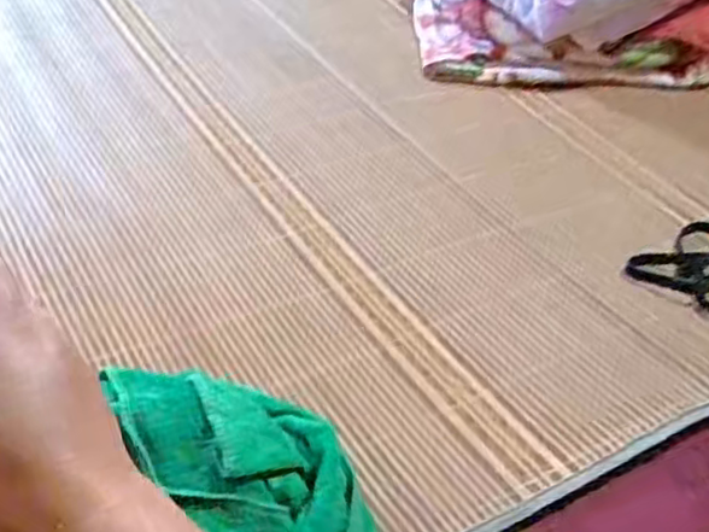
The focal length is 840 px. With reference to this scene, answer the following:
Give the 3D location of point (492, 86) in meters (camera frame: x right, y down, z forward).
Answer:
(0.146, -0.196, 0.936)

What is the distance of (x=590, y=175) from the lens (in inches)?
32.53

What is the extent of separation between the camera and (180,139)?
2.562 ft

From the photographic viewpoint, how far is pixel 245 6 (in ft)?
3.24

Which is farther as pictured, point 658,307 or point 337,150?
point 337,150

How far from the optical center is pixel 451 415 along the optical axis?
0.58 meters

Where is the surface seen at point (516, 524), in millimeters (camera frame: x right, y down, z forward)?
(95, 155, 527)

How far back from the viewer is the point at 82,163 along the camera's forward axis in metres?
0.72

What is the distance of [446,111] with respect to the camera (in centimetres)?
85.5

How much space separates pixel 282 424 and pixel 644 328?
30.4 centimetres

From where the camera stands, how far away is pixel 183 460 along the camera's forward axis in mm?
458

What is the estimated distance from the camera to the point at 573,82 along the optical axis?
970mm

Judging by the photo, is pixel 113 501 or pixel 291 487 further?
pixel 291 487

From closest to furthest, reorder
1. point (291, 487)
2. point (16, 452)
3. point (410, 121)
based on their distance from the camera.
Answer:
point (16, 452)
point (291, 487)
point (410, 121)

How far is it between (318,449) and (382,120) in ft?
1.44

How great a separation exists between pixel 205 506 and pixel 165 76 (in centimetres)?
53.8

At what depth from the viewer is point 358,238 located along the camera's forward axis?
2.337 feet

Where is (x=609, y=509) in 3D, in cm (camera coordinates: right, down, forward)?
(15.6, 15.1, 55.4)

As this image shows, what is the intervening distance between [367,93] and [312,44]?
0.12 metres

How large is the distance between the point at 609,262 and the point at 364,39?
40.1 cm

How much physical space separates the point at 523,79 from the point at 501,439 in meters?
0.52

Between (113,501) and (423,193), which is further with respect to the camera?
(423,193)

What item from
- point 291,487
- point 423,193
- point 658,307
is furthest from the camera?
point 423,193
